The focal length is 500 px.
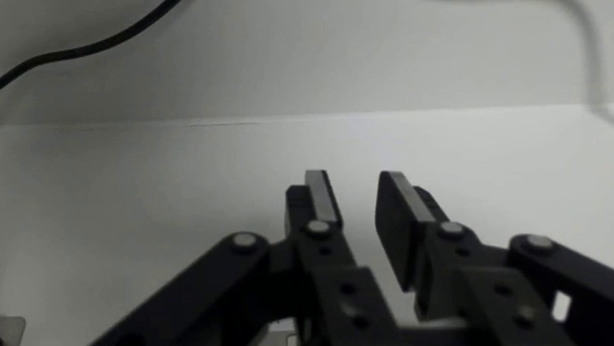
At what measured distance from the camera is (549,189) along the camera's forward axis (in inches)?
14.89

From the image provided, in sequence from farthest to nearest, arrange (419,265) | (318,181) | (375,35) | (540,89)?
(540,89) → (375,35) → (318,181) → (419,265)

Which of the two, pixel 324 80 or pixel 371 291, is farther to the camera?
pixel 324 80

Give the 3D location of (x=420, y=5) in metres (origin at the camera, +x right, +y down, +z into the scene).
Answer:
(0.077, -0.115, 0.347)

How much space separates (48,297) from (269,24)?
228 mm

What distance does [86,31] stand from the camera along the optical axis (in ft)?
1.078

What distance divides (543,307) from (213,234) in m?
0.262

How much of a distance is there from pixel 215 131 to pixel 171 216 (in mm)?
87

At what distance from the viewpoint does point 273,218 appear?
34.7 centimetres

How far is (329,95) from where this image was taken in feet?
1.307

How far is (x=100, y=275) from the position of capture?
12.21 inches

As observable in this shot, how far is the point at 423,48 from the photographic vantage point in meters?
0.374

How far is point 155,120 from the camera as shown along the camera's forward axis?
0.398 m

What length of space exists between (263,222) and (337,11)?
0.503ft

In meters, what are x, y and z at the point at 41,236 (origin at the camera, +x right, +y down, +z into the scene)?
(-0.179, 0.043, 0.325)

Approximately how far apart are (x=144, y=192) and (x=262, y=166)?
8.9cm

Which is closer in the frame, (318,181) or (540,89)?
(318,181)

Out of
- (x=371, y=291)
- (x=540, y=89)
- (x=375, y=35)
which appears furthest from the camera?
(x=540, y=89)

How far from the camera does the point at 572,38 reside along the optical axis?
1.260ft

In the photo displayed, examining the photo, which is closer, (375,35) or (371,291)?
(371,291)

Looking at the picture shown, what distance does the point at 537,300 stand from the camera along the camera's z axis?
3.88 inches

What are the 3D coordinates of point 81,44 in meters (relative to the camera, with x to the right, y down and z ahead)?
(-0.159, -0.090, 0.336)

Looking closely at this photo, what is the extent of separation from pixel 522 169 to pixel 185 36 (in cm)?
26.4
